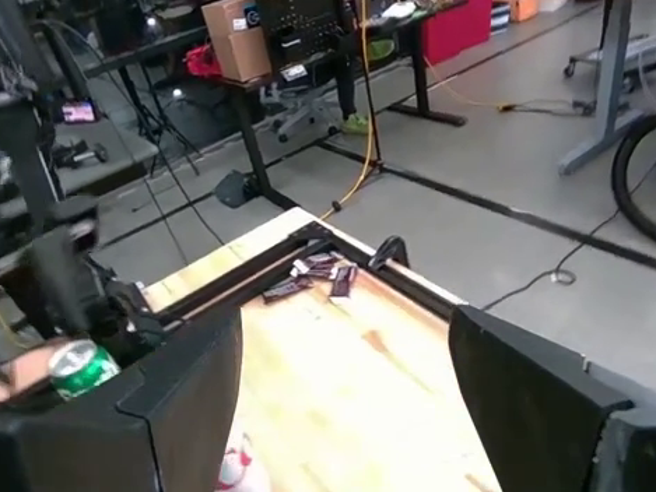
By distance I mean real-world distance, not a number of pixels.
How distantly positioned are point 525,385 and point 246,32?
93.71 inches

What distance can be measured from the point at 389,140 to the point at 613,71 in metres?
1.34

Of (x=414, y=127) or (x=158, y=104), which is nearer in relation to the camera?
(x=414, y=127)

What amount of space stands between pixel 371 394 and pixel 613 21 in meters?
2.43

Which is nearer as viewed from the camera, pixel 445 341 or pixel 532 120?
pixel 445 341

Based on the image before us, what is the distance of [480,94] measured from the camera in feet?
11.51

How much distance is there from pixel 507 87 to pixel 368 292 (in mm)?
3385

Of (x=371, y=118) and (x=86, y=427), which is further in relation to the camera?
(x=371, y=118)

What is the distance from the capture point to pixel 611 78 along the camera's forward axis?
2.31m

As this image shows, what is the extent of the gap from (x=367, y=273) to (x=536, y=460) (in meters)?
0.64

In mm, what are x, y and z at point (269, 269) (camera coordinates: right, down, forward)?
(-101, 39, 771)

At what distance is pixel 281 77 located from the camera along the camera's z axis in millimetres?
2258

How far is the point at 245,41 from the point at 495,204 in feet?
4.84

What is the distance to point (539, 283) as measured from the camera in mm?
1815

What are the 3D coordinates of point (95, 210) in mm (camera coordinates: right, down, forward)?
(-188, -29, 357)

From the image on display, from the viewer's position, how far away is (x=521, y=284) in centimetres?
182.8

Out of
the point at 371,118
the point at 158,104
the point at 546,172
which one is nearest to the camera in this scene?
the point at 546,172

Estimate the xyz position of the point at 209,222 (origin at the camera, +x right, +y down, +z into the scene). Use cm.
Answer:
(-73.4, -14.2, 276.3)

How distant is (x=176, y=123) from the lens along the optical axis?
370.8 centimetres

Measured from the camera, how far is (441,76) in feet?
13.20

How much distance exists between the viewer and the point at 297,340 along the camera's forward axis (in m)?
0.63

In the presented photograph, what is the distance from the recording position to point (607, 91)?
2353mm

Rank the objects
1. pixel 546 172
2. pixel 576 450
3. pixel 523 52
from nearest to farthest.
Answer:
1. pixel 576 450
2. pixel 546 172
3. pixel 523 52
